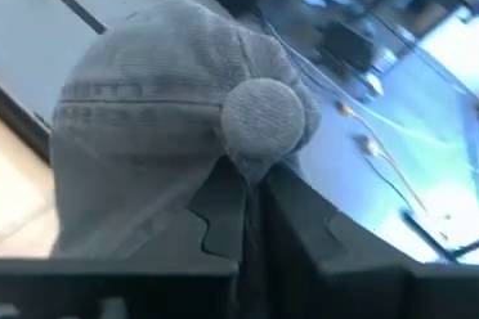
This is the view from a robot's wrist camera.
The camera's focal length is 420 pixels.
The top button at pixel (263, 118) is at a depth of 9 centimeters.
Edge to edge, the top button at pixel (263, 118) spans 2 centimeters.
